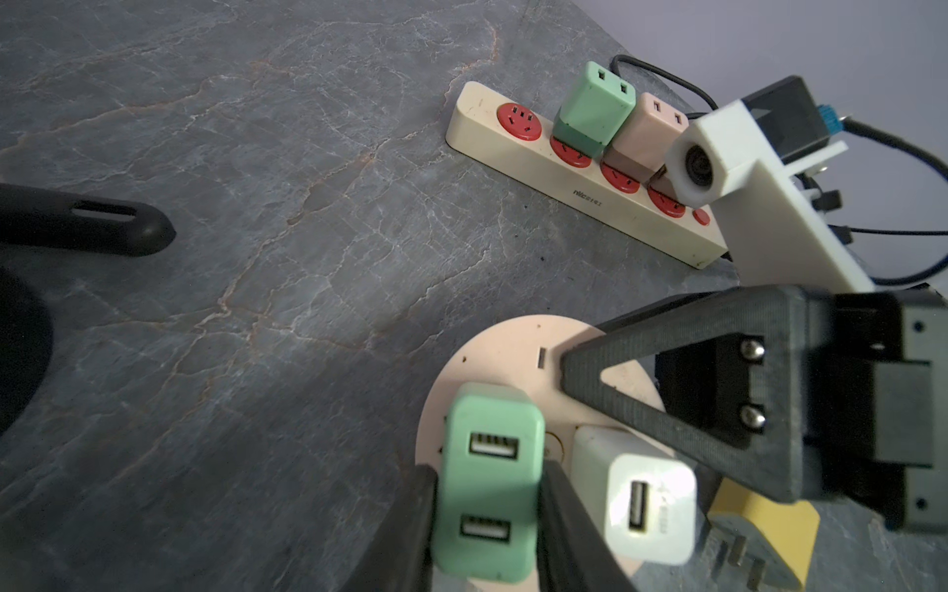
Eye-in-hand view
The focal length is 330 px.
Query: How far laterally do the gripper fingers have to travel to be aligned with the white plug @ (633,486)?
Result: Right 0.043 metres.
